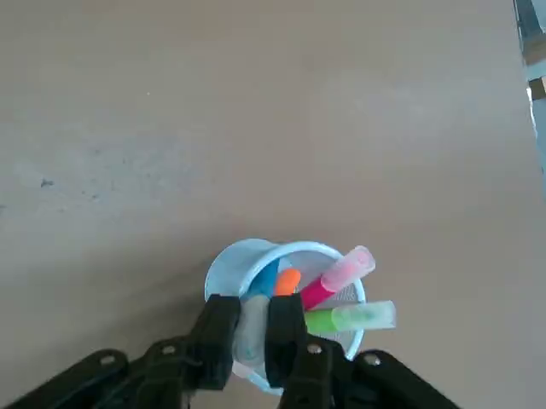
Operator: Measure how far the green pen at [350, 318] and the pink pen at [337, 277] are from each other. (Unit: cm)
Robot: roughly 2.6 centimeters
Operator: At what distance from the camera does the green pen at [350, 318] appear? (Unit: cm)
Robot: roughly 20.2 centimeters
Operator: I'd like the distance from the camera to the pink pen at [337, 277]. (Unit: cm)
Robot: roughly 20.4 centimeters
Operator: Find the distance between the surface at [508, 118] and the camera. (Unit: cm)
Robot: roughly 41.5 centimeters
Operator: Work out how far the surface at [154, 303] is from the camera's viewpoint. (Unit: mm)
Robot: roughly 251 millimeters
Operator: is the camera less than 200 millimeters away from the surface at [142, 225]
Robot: no
